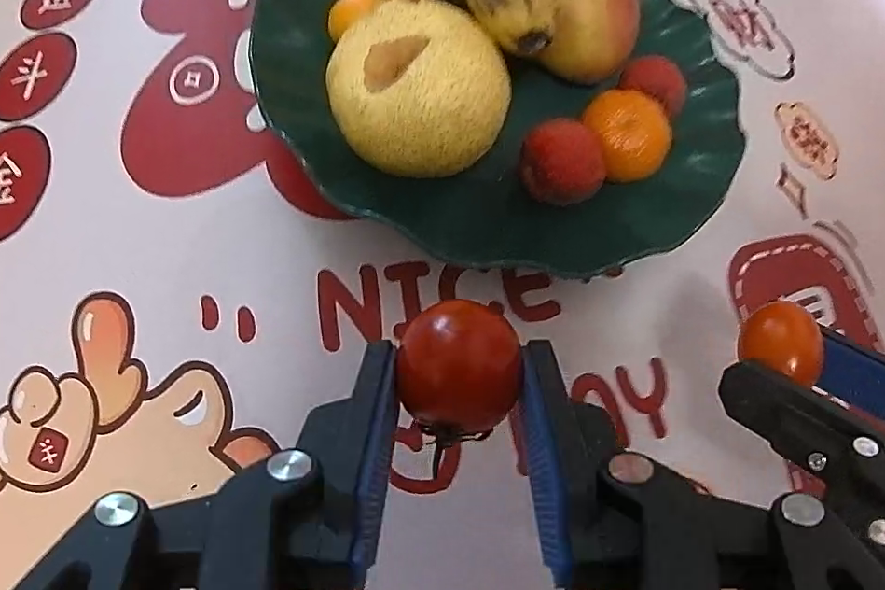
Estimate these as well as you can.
Is the dark red tomato at [460, 367] over 5.6 cm across?

no

The dark red tomato at [460, 367] is staying where it is; to get the green fruit plate at [476, 219] there, must it go farther from the camera or closer to it?

closer

To bring the dark red tomato at [460, 367] to the apple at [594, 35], is the motion to the right or to the left in the image?

right

